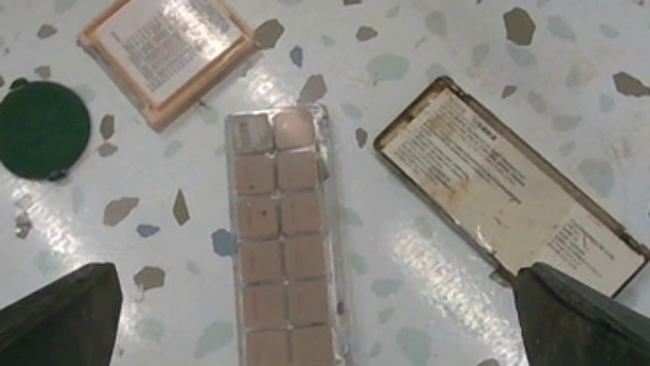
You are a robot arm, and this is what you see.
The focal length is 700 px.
axial distance tip to the palette at column 280, row 164: 15 cm
fingertip-to-green disc at column 43, row 124 distance: 26 cm
the palette at column 280, row 164 left/right of gripper: left
